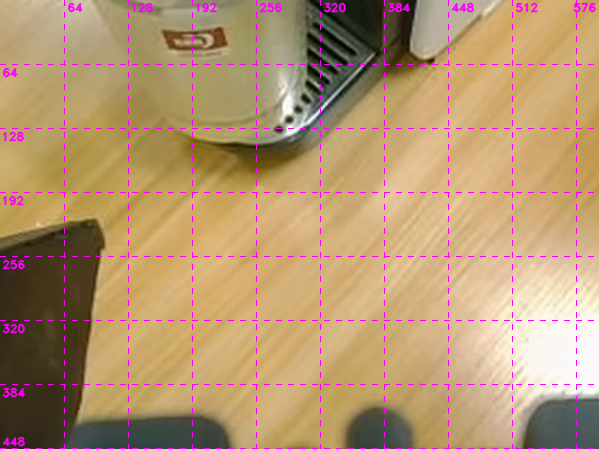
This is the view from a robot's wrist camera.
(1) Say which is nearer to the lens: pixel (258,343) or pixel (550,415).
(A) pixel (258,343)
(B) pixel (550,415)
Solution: (B) pixel (550,415)
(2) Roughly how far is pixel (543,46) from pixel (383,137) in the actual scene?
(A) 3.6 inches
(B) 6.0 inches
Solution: (A) 3.6 inches
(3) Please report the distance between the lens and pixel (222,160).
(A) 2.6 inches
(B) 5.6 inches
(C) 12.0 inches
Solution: (C) 12.0 inches
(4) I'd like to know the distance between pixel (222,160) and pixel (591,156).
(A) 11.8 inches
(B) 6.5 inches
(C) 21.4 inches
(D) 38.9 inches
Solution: (B) 6.5 inches
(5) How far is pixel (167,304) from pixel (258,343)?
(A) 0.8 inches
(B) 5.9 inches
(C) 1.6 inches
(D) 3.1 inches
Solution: (C) 1.6 inches
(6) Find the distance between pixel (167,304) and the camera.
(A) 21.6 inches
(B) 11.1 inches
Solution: (B) 11.1 inches
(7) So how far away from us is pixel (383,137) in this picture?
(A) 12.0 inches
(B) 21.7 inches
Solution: (A) 12.0 inches
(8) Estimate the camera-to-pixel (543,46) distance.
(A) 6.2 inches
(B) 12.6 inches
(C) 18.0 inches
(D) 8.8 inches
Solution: (B) 12.6 inches
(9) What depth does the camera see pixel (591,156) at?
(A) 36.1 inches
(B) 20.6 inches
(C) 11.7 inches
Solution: (C) 11.7 inches
